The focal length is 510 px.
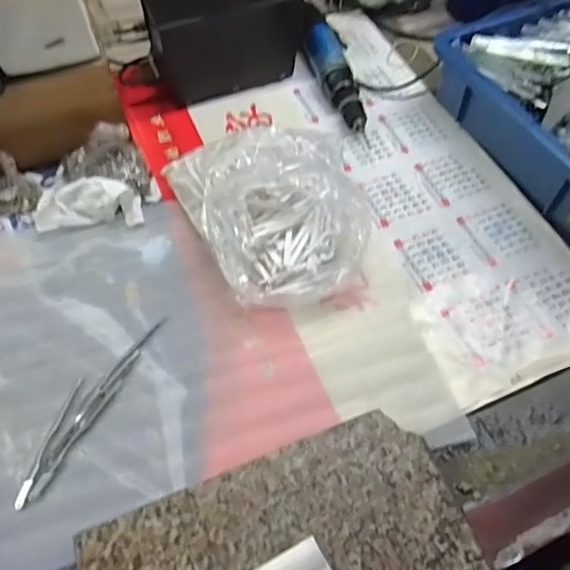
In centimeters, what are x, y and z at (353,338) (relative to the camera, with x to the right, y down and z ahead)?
(6.0, 4.7, 44.3)

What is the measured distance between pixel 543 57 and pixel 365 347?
356mm

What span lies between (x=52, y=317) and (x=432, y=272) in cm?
35.1

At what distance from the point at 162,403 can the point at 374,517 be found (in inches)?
7.28

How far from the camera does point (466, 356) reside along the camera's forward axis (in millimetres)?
435

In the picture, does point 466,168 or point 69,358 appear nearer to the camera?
point 69,358

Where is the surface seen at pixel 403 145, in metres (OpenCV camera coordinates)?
(0.133, -0.157, 0.574)

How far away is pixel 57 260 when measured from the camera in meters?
0.491

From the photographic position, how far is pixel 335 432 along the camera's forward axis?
0.370m

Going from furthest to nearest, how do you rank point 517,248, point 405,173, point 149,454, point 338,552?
point 405,173 → point 517,248 → point 149,454 → point 338,552

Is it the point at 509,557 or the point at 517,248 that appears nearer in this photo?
the point at 509,557

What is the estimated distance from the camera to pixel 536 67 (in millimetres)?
519

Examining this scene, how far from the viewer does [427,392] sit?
41.3cm

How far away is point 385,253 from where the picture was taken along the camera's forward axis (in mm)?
492

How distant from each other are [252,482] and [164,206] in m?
0.295

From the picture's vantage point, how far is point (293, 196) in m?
0.479

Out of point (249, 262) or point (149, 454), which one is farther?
point (249, 262)

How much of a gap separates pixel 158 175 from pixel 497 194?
35.8cm

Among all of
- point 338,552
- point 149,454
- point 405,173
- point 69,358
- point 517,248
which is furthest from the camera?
point 405,173

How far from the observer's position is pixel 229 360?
0.433 metres

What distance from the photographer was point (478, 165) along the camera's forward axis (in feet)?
1.826

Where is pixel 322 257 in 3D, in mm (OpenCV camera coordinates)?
(33, -25, 459)

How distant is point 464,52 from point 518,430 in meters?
0.395
